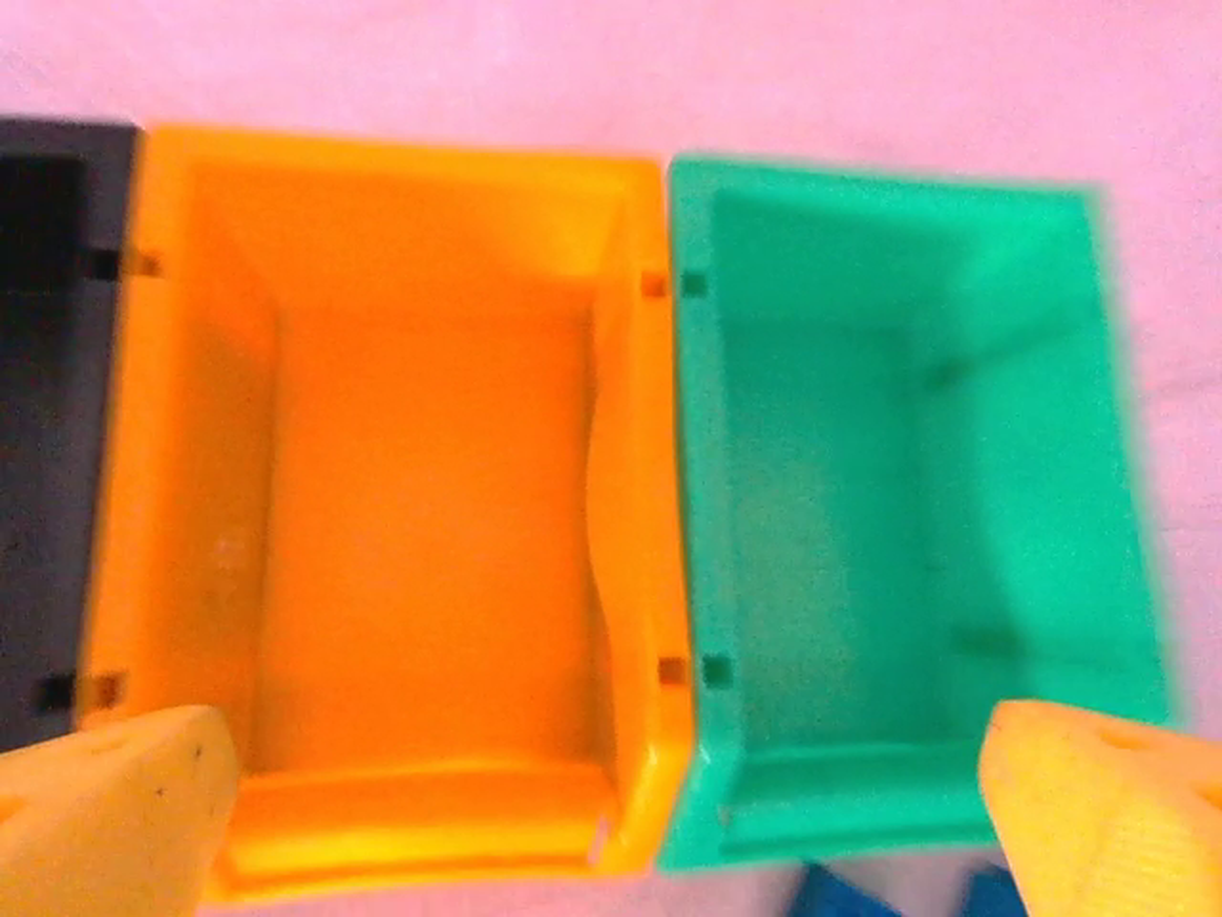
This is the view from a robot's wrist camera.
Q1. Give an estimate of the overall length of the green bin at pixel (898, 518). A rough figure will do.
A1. 7 inches

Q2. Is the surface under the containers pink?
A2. Yes, it's pink.

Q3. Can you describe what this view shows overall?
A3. Three plastic bins, black, orange and green, sit side by side on a pink surface, with the black one cut off at the left edge. The orange and green bins look empty. Two yellow gripper fingers reach in from the lower corners, and bits of something blue show at the bottom edge.

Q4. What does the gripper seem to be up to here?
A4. It may be sorting or placing items into the bins, though it doesn't appear to be holding anything right now.

